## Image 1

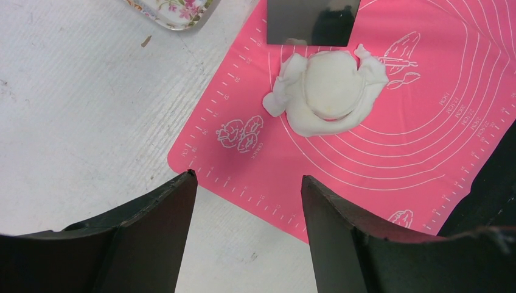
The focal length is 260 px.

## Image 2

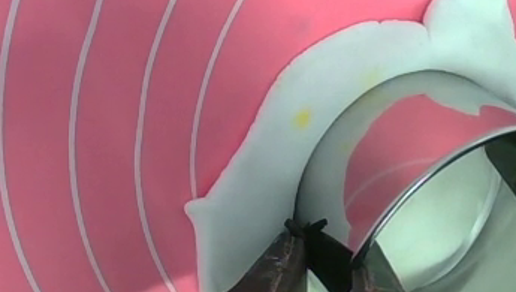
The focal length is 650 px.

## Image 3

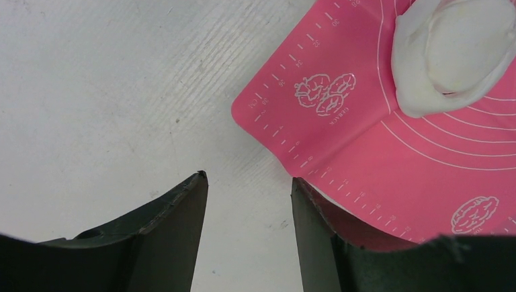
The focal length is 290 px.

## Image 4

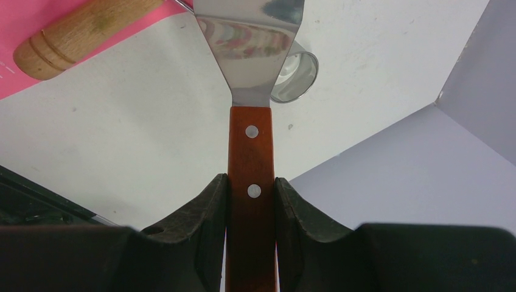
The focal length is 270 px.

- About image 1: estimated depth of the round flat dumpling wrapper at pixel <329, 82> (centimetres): 24.7
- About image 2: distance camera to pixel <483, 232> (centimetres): 16.9
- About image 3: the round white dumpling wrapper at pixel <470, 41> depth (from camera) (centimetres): 18.5
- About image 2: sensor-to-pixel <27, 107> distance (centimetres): 11.3
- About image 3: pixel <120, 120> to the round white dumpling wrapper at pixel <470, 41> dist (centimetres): 25.6
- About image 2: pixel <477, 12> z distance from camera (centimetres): 13.7
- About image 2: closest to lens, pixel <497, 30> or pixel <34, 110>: pixel <34, 110>
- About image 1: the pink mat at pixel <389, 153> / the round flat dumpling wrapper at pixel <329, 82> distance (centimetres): 10.2
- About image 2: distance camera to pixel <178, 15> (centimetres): 11.5
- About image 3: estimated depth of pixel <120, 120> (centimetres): 23.4
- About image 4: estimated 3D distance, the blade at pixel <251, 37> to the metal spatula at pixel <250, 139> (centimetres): 5.6
